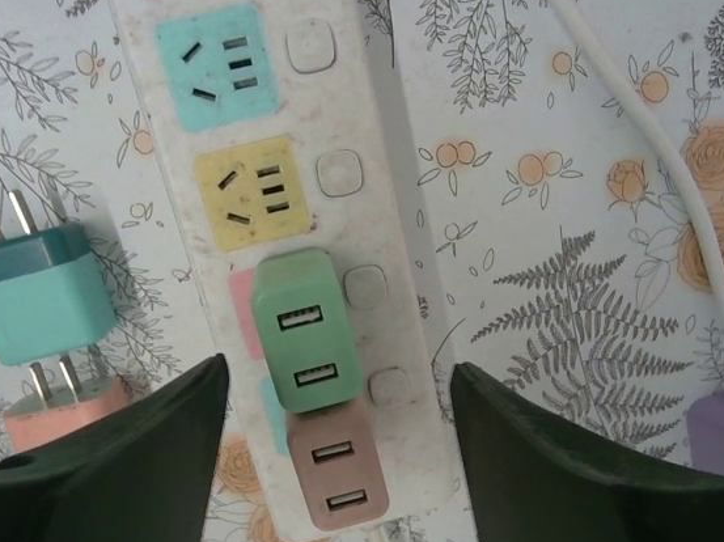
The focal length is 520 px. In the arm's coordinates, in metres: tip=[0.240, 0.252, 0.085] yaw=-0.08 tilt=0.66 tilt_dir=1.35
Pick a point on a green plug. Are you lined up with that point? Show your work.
Green plug: pixel (299, 348)
Spot straight below the gripper: (338, 370)
Error right in the picture ~ -0.012 m
Error up in the picture ~ 0.007 m
Picture right, in the arm's axes = (cos(yaw), sin(yaw)) = (cos(-0.08), sin(-0.08)) = (0.997, -0.080)
Picture up, in the arm's axes = (-sin(yaw), cos(yaw)) = (0.080, 0.997)
Move = error right * picture right + error up * picture up = -0.012 * (0.997, -0.080) + 0.007 * (0.080, 0.997) = (-0.011, 0.008) m
New position = tip + move = (0.240, 0.252) + (-0.011, 0.008) = (0.229, 0.260) m
Length of the move = sqrt((-0.011)**2 + 0.008**2) = 0.014 m
Lined up (within 0.02 m)? 0.014 < 0.02, so yes
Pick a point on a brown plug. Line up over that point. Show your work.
Brown plug: pixel (335, 478)
Spot straight below the gripper: (338, 370)
Error right in the picture ~ -0.001 m
Error up in the picture ~ -0.034 m
Picture right, in the arm's axes = (cos(yaw), sin(yaw)) = (cos(-0.08), sin(-0.08)) = (0.997, -0.080)
Picture up, in the arm's axes = (-sin(yaw), cos(yaw)) = (0.080, 0.997)
Move = error right * picture right + error up * picture up = -0.001 * (0.997, -0.080) + (-0.034) * (0.080, 0.997) = (-0.004, -0.034) m
New position = tip + move = (0.240, 0.252) + (-0.004, -0.034) = (0.236, 0.218) m
Length of the move = sqrt((-0.004)**2 + (-0.034)**2) = 0.034 m
Lined up before the move (within 0.02 m)? 0.034 >= 0.02, so no
